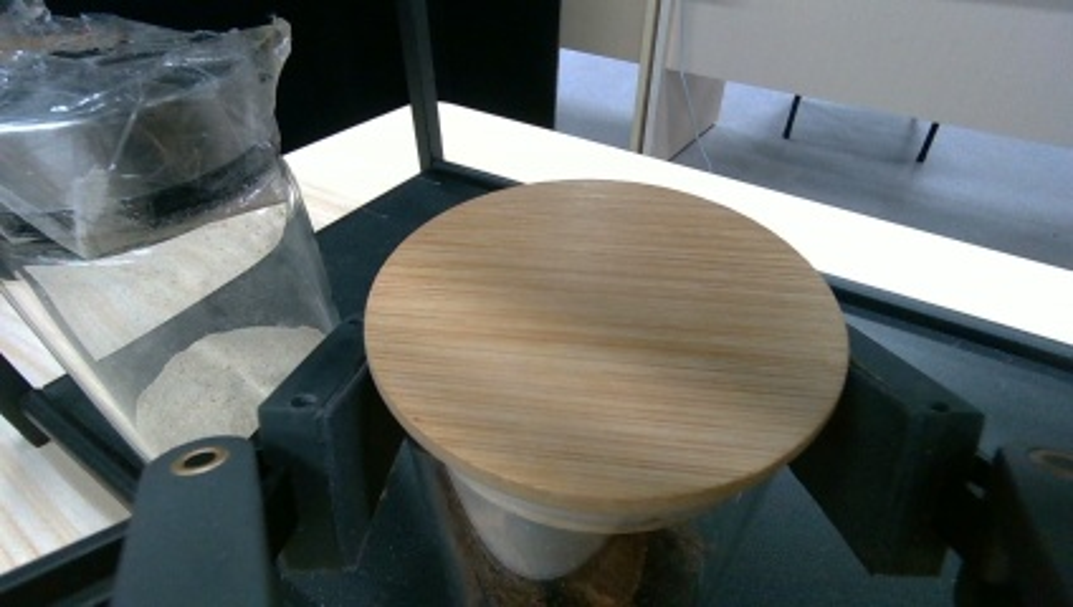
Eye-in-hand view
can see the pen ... no
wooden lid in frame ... yes
